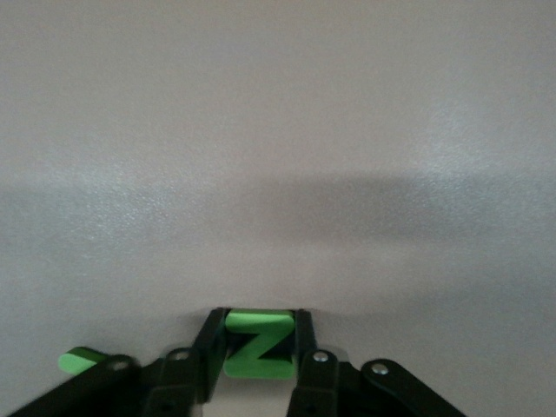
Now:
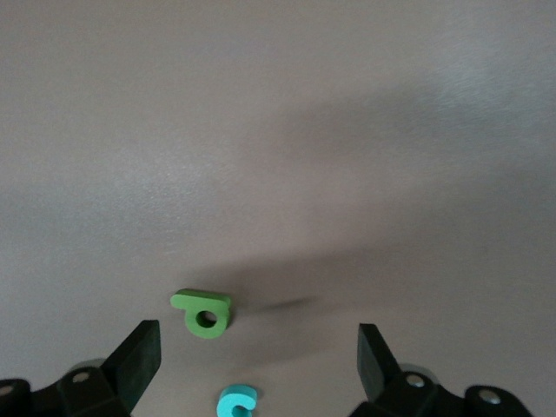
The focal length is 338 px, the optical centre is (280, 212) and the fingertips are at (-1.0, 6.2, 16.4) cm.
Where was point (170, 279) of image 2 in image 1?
[70, 330]
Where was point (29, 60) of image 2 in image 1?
out of view
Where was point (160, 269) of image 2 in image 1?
[60, 316]
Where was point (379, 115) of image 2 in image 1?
[346, 197]
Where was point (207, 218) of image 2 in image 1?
[131, 268]
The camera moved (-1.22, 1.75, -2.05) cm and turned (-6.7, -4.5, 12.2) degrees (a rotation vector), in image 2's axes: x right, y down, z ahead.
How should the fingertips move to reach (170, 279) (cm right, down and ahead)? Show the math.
In image 1: (70, 330)
Lens distortion: small
With the camera's turn undone = (70, 330) rotated by (6.7, 4.5, -12.2) degrees = (135, 319)
Shift in y = 319 - 279 = 40 px
Pixels from centre = 319 - 212 = 107 px
Depth = (focal length * move down - pixels from centre * move ahead) / shift = (338 * 1.75 - 107 * (-2.05)) / 40 = (591.5 - (-219.35)) / 40 = 810.85 / 40 = 20.3 cm
Right of the camera = (x - centre x) * depth / focal length = (170 - 280) * 20.3 / 338 = -6.6 cm
Down from the camera = (y - centre y) * depth / focal length = (279 - 212) * 20.3 / 338 = 4.0 cm
Offset = (right, down, depth) - fingertips = (-6.6, 4.0, 20.3) - (-1.0, 6.2, 16.4) = (-5.6, -2.2, 3.9) cm
Between the fingers? no
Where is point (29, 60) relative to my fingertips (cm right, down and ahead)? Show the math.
In image 1: out of view, so can't triangulate
Depth by eye: about 17.8 cm
Right of the camera: about -13.4 cm
Down from the camera: about -8.1 cm
Offset = (right, down, depth) - fingertips = (-13.4, -8.1, 17.8) - (-1.0, 6.2, 16.4) = (-12.4, -14.3, 1.4) cm
Between the fingers? no
